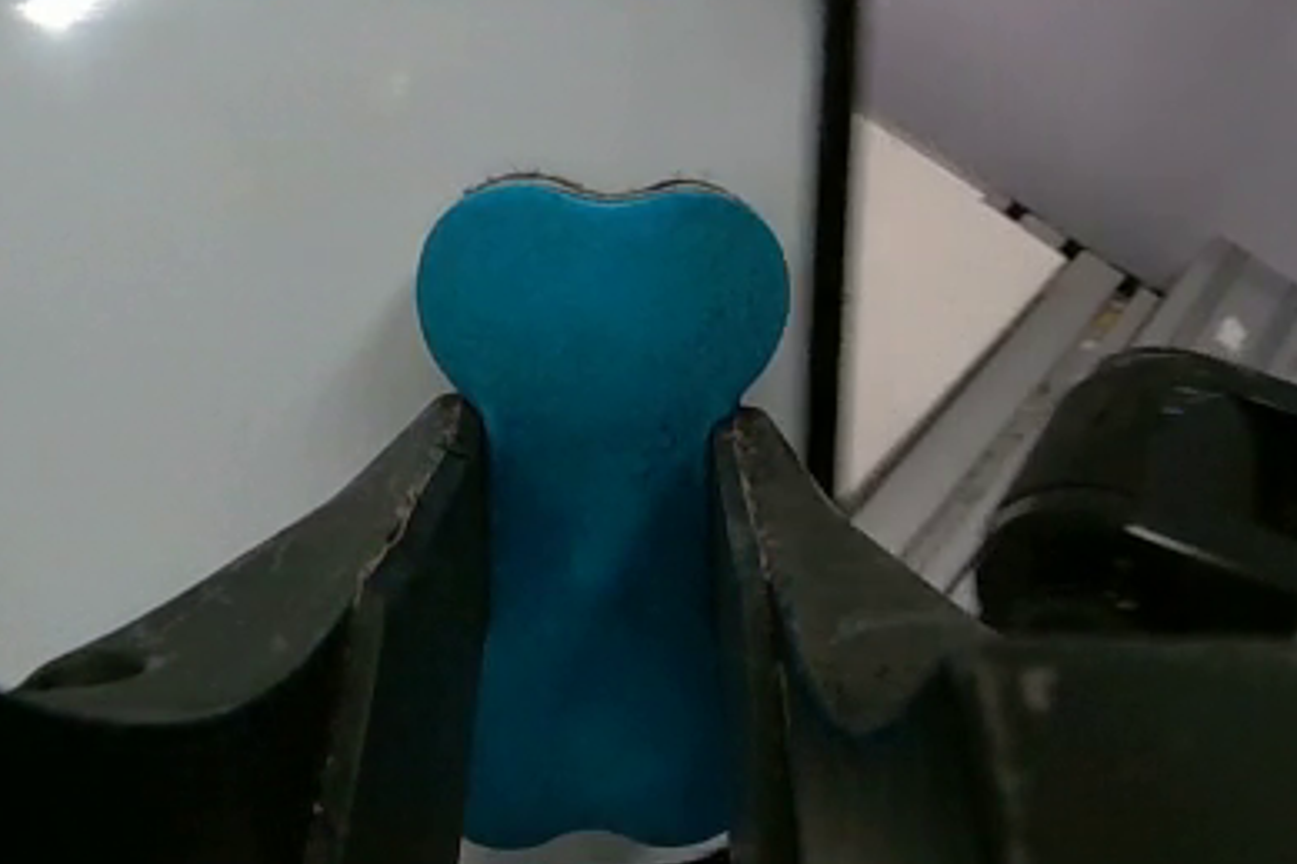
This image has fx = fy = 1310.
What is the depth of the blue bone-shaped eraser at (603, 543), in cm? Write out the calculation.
Physical span ≈ 6.6 cm
Endpoints: (603, 198), (603, 828)
Apparent span = 828 − 198 = 630 px
Depth = focal length × physical span ÷ apparent span = 1310 × 6.6 ÷ 630 = 13.7 cm
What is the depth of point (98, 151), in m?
0.143
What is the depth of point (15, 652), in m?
0.148
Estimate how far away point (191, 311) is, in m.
0.147
